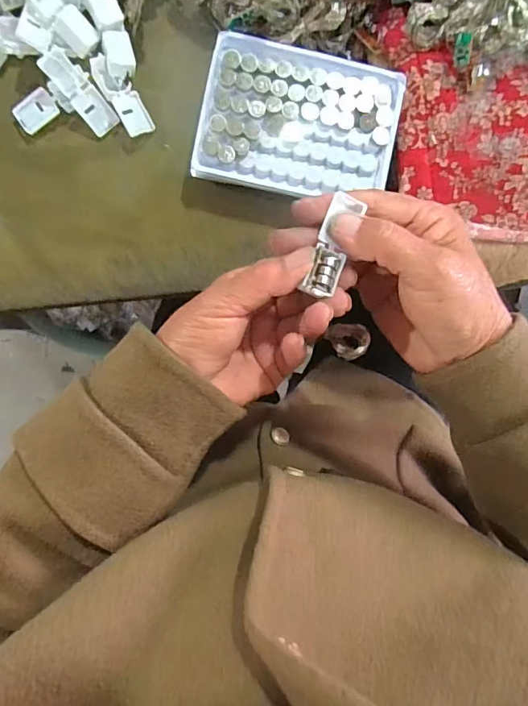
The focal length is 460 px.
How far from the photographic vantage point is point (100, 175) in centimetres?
32.0

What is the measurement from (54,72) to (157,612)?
1.061 ft

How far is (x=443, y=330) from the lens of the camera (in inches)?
9.34

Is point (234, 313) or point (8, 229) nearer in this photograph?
point (234, 313)

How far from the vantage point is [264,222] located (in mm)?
330

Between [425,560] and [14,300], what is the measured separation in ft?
1.02

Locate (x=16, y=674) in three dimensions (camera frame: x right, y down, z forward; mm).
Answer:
(-94, 122, 175)

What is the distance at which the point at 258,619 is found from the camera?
0.19 m

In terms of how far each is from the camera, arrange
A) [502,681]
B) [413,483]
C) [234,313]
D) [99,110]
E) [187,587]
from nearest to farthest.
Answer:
1. [502,681]
2. [187,587]
3. [234,313]
4. [99,110]
5. [413,483]

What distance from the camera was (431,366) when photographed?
26.2cm

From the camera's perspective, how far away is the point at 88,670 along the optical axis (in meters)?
0.18

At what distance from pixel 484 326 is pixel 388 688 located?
0.547 ft

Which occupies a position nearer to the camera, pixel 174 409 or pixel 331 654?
pixel 331 654

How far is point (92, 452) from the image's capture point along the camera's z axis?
24.6 cm

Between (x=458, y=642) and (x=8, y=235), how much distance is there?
0.35 metres

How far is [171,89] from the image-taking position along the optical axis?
0.32 meters

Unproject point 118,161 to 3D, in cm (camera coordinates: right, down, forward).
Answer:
(-10.1, -13.3, 32.1)

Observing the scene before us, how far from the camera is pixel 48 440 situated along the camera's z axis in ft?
0.85

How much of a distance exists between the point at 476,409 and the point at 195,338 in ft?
0.52

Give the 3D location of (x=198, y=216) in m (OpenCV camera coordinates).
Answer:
(-0.047, -0.097, 0.330)

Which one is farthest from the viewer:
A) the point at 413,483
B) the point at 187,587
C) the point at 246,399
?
the point at 413,483

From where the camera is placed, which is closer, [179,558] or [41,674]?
[41,674]

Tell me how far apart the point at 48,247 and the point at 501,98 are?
0.33m
